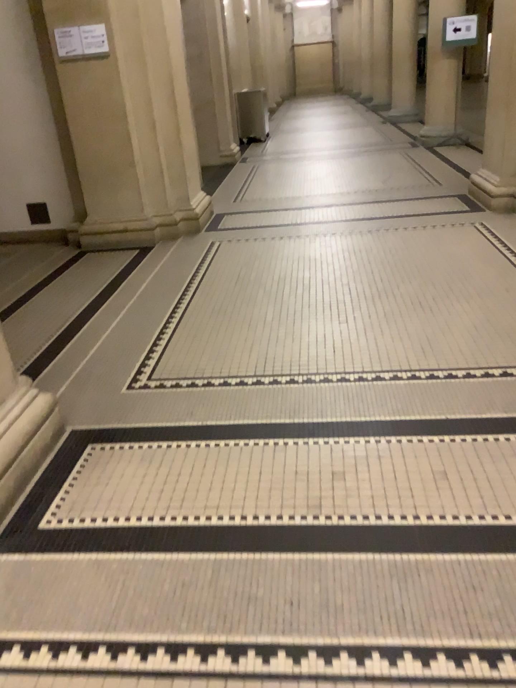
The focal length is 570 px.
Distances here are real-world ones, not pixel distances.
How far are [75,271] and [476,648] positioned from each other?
4.07 m

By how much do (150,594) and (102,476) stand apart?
25.0 inches

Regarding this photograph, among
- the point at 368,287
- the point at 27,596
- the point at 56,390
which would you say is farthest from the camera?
the point at 368,287

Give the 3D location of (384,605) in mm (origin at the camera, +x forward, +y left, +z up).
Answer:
(1539, -347, -730)

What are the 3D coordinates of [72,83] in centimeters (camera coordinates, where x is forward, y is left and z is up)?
(487, 159, 218)

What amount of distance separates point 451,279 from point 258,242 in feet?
6.00

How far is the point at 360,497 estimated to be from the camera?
1923 mm

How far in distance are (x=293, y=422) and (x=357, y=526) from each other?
660mm

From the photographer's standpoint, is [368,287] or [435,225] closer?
[368,287]

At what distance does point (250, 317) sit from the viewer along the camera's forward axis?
11.4 feet

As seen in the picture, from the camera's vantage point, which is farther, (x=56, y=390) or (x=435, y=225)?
(x=435, y=225)

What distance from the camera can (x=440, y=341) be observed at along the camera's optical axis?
293cm

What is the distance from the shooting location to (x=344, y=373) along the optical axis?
2732mm

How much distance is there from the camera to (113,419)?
99.5 inches

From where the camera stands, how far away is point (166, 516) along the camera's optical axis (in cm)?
193

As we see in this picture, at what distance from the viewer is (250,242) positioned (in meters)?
4.99

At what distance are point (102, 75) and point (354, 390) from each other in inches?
149

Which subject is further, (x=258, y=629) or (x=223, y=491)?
(x=223, y=491)

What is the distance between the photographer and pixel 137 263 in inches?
187

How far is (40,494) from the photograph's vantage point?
2082mm

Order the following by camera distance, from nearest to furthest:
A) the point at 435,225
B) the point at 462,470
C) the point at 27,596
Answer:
the point at 27,596
the point at 462,470
the point at 435,225

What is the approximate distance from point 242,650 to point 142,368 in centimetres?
174

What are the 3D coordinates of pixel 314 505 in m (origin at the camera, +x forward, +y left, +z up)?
(1.91, -0.19, -0.57)
